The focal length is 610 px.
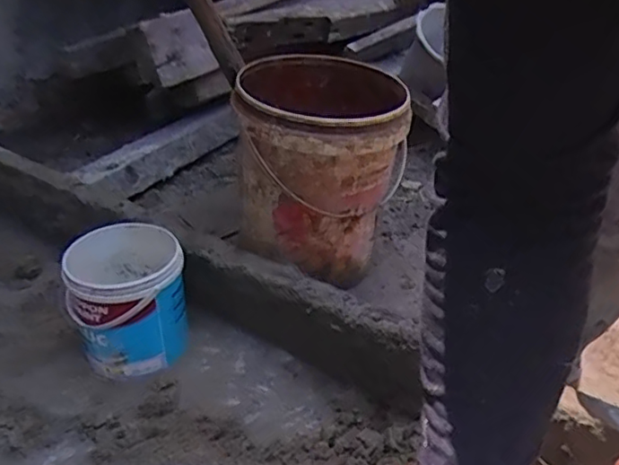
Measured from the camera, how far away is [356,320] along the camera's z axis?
92.8 centimetres

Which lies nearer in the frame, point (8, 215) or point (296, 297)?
point (296, 297)

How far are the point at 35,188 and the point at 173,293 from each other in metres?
0.527

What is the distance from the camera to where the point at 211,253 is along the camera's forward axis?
3.368 ft

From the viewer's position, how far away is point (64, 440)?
86.5cm

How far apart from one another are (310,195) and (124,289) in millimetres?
341

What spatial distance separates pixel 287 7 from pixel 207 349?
1132 millimetres

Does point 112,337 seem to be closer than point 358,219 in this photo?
Yes

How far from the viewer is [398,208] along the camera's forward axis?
4.635 ft

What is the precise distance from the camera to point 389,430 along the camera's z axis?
88.8 centimetres

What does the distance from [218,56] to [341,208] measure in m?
0.496

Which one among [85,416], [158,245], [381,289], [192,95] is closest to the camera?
[85,416]

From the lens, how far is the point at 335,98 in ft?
3.990

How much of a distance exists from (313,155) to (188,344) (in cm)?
37.5

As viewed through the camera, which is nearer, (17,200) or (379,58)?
(17,200)

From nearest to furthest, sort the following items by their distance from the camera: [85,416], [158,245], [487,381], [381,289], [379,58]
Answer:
1. [487,381]
2. [85,416]
3. [158,245]
4. [381,289]
5. [379,58]

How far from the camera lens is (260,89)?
1186 millimetres

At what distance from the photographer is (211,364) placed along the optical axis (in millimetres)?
1006

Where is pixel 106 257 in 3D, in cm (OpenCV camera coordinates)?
(-33.6, 4.1, 100.9)

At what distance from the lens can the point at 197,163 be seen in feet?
5.166

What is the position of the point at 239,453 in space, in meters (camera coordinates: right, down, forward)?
(-0.096, 0.307, 0.845)

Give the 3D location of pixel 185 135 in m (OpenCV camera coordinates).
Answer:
(-0.316, -0.246, 1.553)

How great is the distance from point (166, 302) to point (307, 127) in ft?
1.146
